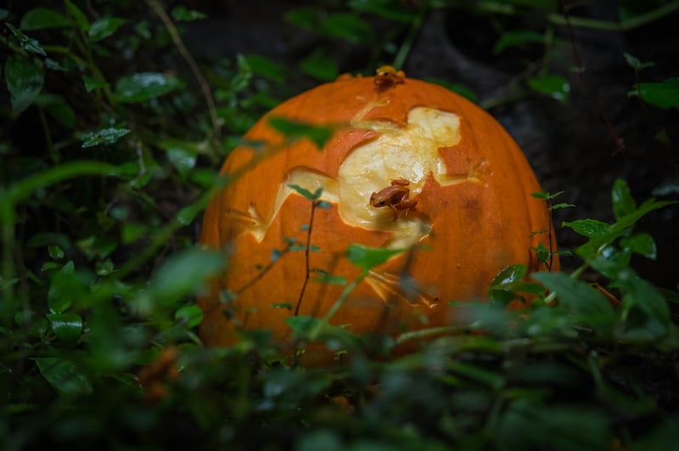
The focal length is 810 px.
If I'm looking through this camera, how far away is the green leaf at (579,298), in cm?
45.3
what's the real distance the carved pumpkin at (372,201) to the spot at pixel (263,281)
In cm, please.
10.5
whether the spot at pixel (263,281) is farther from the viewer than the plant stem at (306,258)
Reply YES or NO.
YES
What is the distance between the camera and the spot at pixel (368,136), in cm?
64.3
